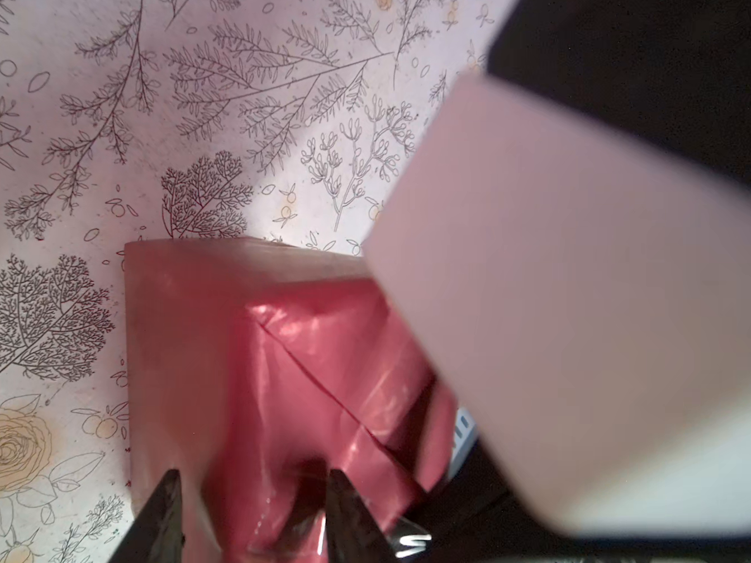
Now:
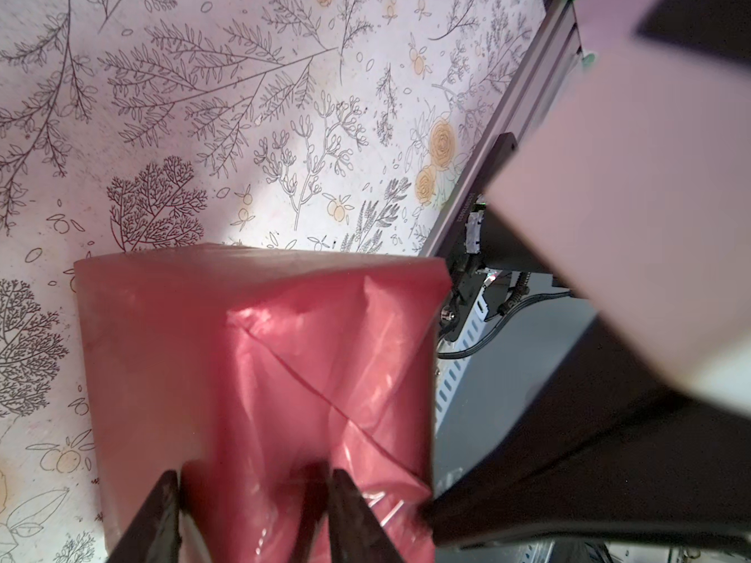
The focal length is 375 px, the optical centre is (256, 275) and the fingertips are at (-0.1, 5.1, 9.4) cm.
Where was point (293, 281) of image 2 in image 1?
[314, 284]
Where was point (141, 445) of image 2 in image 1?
[167, 422]
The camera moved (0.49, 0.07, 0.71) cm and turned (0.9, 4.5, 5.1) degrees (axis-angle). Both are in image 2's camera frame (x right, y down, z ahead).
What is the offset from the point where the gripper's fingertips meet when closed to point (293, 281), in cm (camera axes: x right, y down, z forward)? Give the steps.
In image 1: (314, 284)
Lens distortion: small, but non-square pixels can throw off triangulation
Depth ≈ 8.3 cm
Right of the camera = (x - centre x) × depth / focal length = (293 - 256) × 8.3 / 375 = 0.8 cm
Down from the camera = (y - centre y) × depth / focal length = (281 - 275) × 8.3 / 375 = 0.1 cm
From the fingertips = (right, down, depth) - fingertips = (0.8, 0.1, 8.3) - (-0.1, 5.1, 9.4) = (0.9, -5.0, -1.1) cm
Between the fingers? no
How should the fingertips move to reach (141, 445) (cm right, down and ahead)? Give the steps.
In image 1: (167, 422)
Lens distortion: small
Corrected for the turn = (167, 422) rotated by (-0.9, -4.5, -5.1) degrees = (149, 441)
Disparity in x = 149 - 141 = 8 px, too small to triangulate
Depth ≈ 11.9 cm
Right of the camera ≈ -3.6 cm
Down from the camera ≈ 5.0 cm
From the fingertips = (right, down, depth) - fingertips = (-3.6, 5.0, 11.9) - (-0.1, 5.1, 9.4) = (-3.5, -0.1, 2.5) cm
Between the fingers? no
